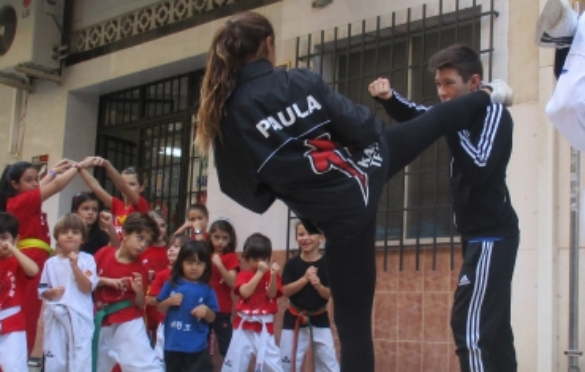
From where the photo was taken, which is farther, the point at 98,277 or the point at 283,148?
the point at 98,277

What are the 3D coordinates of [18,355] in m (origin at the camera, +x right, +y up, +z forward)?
(-1.77, -1.09, 5.95)

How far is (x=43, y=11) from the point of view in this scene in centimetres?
1178

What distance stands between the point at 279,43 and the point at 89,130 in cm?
384

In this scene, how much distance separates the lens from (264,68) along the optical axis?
3661mm

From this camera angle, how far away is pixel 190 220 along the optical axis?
8367mm

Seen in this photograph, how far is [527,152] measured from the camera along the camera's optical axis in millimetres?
6645

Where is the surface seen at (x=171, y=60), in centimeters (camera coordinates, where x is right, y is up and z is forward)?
(-134, 139, 1027)

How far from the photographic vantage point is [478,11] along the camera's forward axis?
7.28 metres

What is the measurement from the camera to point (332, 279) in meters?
3.70

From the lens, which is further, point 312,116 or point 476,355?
point 476,355

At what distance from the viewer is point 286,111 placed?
11.5 feet

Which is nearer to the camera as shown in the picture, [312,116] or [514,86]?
[312,116]

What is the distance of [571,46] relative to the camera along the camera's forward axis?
252 cm

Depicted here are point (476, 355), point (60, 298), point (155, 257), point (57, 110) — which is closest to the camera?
point (476, 355)

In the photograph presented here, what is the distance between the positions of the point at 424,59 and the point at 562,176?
6.34 feet

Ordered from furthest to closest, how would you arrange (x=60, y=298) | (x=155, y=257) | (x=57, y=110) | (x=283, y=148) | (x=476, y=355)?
(x=57, y=110)
(x=155, y=257)
(x=60, y=298)
(x=476, y=355)
(x=283, y=148)

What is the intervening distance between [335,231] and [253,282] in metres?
3.29

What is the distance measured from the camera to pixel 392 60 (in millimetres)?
7989

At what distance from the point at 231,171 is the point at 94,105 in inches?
346

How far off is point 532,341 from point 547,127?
1528 millimetres

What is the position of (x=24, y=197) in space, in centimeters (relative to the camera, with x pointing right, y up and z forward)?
(-192, -8, 663)

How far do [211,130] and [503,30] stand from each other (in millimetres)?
4117
